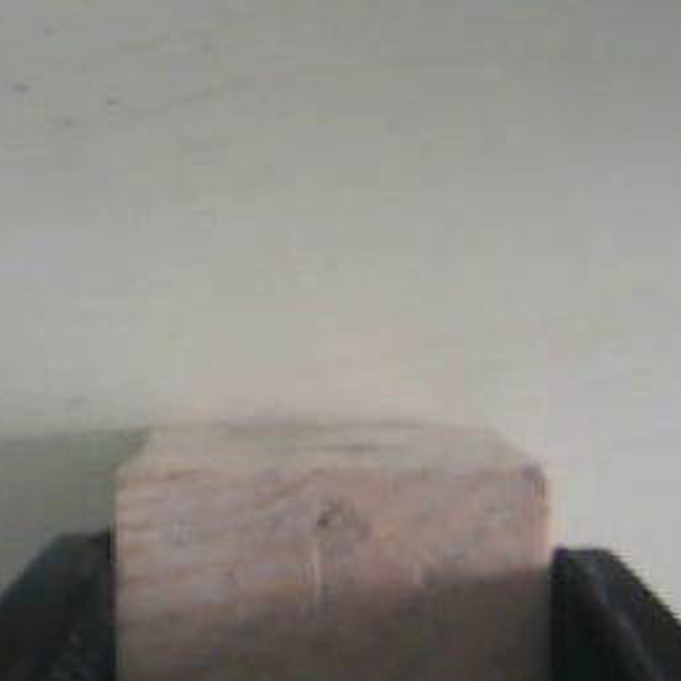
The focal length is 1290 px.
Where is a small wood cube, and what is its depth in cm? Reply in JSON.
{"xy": [333, 588], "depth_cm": 10.5}
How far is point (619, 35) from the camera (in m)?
0.152
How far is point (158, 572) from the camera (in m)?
0.104
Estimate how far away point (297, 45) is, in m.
0.148
